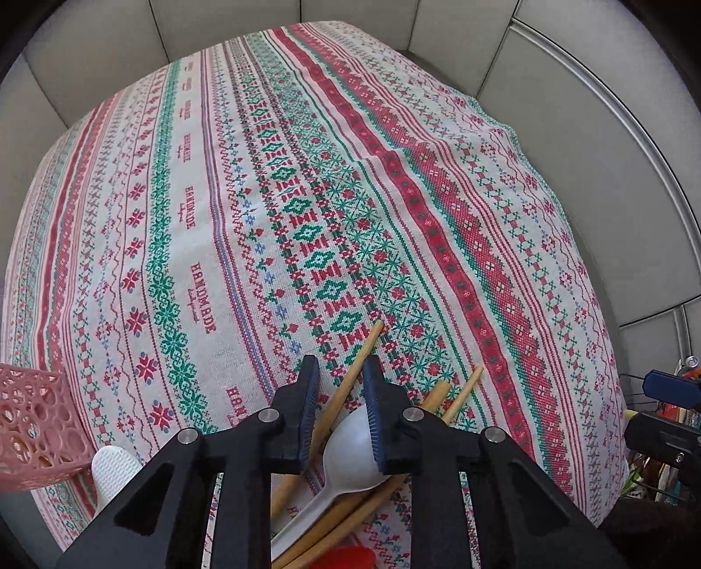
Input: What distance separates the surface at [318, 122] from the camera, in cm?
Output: Approximately 18.0cm
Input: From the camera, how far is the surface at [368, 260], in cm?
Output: Approximately 14.3cm
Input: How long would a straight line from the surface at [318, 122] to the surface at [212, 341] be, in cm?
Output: Approximately 17.5cm
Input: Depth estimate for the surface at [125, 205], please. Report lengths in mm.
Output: Approximately 152mm
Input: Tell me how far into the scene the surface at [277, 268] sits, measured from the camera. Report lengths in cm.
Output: Approximately 13.9cm
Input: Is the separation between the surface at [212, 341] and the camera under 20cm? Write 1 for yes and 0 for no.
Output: 1
